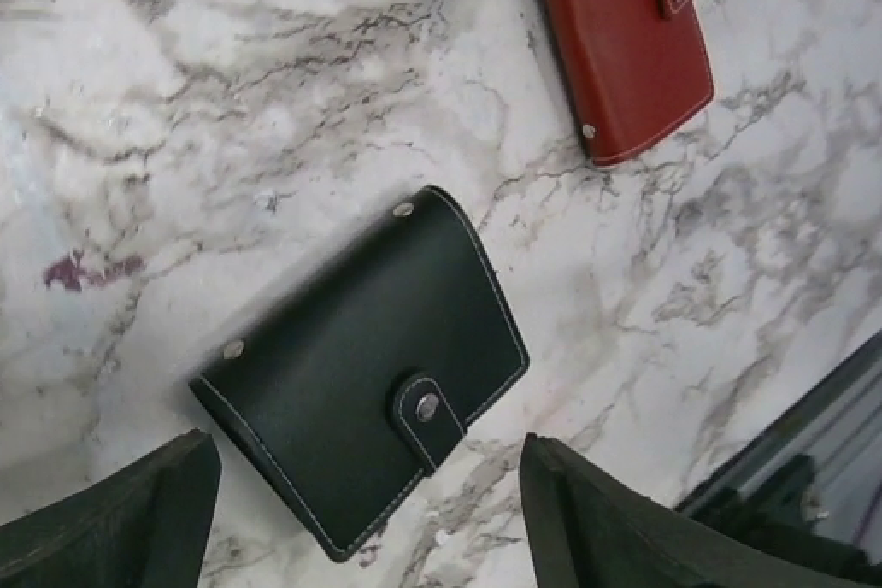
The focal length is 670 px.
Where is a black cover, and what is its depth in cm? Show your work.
Pixel: (404, 320)
Opposite edges: (310, 281), (451, 449)
Span in the image = sqrt((451 - 310)^2 + (449 - 281)^2) = 219 px
Actual span ≈ 7.5 cm
Depth = focal length * actual span / span in the image = 670 * 7.5 / 219 = 22.9 cm
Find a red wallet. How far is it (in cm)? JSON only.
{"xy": [621, 4], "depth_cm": 25.8}
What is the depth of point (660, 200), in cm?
33.0
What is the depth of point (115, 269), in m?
0.179
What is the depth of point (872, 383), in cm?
53.8
